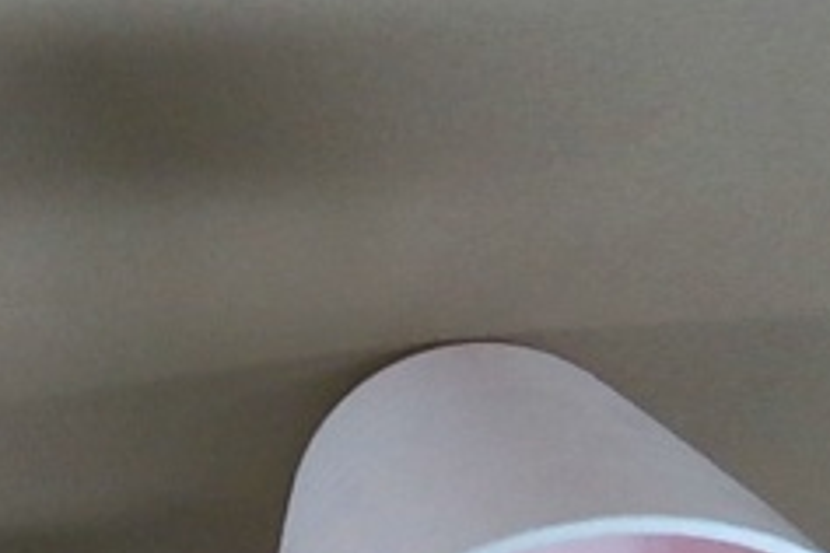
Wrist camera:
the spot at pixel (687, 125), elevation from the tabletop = 0 cm
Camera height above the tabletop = 20 cm
